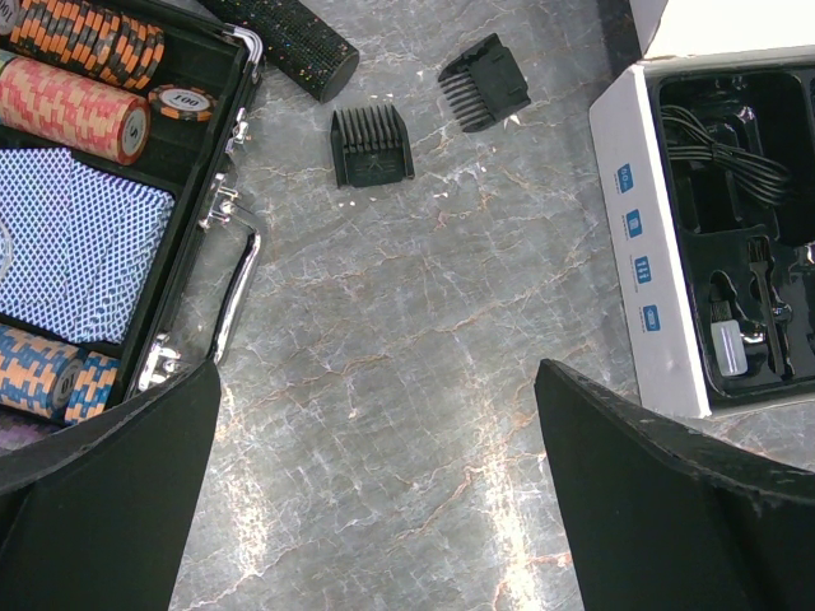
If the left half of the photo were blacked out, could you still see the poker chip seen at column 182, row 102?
no

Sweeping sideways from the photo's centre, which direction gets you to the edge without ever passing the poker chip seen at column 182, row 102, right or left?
right

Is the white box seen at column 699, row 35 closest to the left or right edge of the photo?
right

